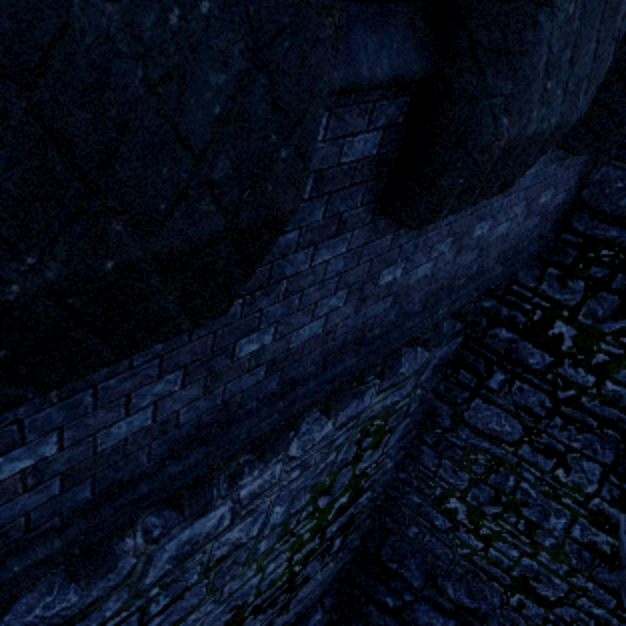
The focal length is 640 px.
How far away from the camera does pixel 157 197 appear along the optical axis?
1755 millimetres

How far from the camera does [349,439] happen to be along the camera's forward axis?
7.90 m

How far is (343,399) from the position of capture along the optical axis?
6421 millimetres

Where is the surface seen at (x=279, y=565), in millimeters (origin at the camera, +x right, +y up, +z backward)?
(-479, -3482, -8397)

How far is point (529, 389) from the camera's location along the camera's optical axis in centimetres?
932

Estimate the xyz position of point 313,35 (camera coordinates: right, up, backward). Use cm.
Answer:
(-2, 78, -198)

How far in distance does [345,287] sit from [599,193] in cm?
506

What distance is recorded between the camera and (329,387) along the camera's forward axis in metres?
5.23

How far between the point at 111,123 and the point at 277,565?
25.7 ft

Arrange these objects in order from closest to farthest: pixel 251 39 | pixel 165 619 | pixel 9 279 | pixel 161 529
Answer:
pixel 9 279 → pixel 251 39 → pixel 161 529 → pixel 165 619

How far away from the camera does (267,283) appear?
11.4 feet

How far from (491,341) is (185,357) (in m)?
7.00

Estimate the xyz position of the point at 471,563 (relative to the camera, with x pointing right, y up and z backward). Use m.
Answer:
(2.65, -4.30, -10.77)

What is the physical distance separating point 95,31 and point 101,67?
72mm

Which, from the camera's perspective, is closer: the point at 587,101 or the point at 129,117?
the point at 129,117

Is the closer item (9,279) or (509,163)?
(9,279)

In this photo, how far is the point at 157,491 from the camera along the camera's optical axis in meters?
3.83

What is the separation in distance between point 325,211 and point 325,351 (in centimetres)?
127

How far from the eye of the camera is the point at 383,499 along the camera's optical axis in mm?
11442

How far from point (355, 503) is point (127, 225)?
8919mm

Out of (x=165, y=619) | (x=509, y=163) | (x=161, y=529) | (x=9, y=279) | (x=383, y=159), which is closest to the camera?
(x=9, y=279)

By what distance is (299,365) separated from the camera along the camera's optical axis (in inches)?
171
